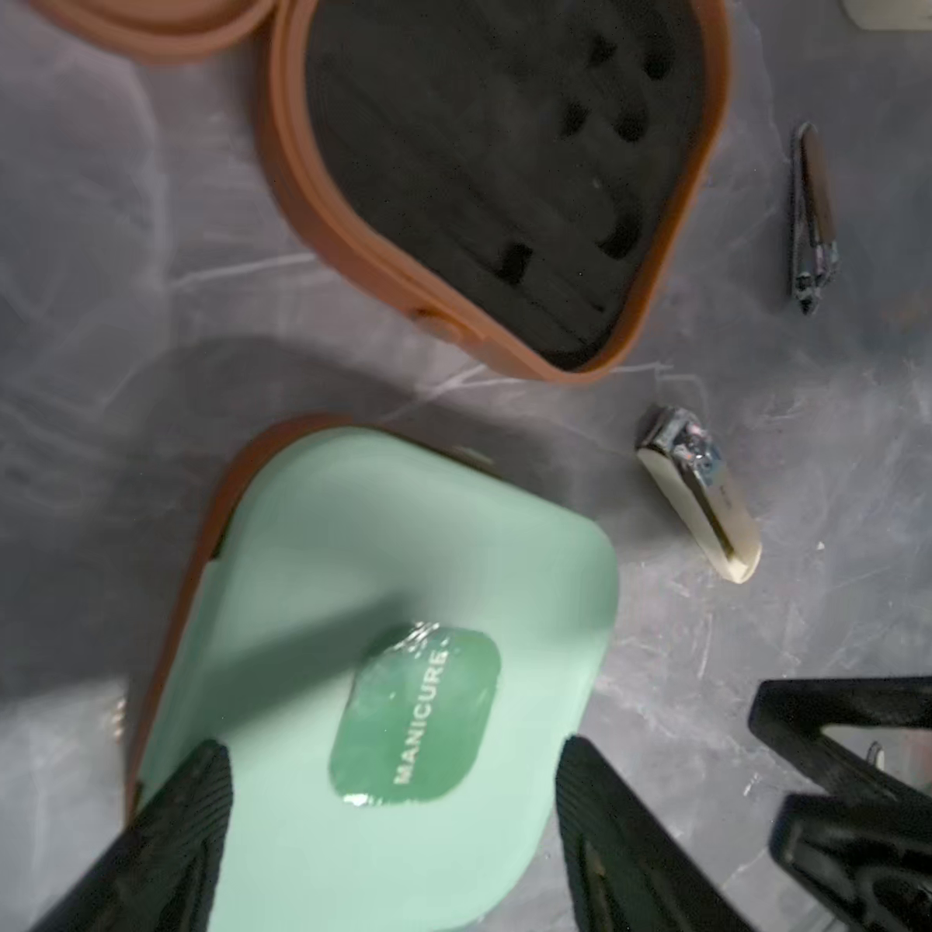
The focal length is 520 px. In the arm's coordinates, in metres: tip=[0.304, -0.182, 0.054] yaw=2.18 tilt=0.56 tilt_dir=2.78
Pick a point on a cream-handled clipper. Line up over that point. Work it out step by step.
Cream-handled clipper: pixel (678, 454)
Going straight down, the gripper lands at: (366, 710)
Offset right in the image ≈ 0.115 m
Offset up in the image ≈ 0.042 m
Image right, in the arm's axes = (cos(yaw), sin(yaw)) = (cos(2.18), sin(2.18)) = (-0.572, 0.820)
Image up, in the arm's axes = (-sin(yaw), cos(yaw)) = (-0.820, -0.572)
Move = offset right × image right + offset up × image up = 0.115 × (-0.572, 0.820) + 0.042 × (-0.820, -0.572) = (-0.100, 0.070) m
Target = tip + move = (0.304, -0.182) + (-0.100, 0.070) = (0.204, -0.112) m
Length of the move = √((-0.100)² + 0.070²) = 0.122 m
Lined up already (within 0.02 m)? 0.122 ≥ 0.02, so no
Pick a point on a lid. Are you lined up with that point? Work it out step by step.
Lid: pixel (155, 30)
Going straight down, the gripper lands at: (366, 710)
Offset right in the image ≈ -0.031 m
Offset up in the image ≈ 0.119 m
Image right, in the arm's axes = (cos(yaw), sin(yaw)) = (cos(2.18), sin(2.18)) = (-0.572, 0.820)
Image up, in the arm's axes = (-sin(yaw), cos(yaw)) = (-0.820, -0.572)
Move = offset right × image right + offset up × image up = -0.031 × (-0.572, 0.820) + 0.119 × (-0.820, -0.572) = (-0.080, -0.093) m
Target = tip + move = (0.304, -0.182) + (-0.080, -0.093) = (0.224, -0.275) m
Length of the move = √((-0.080)² + (-0.093)²) = 0.123 m
Lined up (within 0.02 m)? 0.123 ≥ 0.02, so no
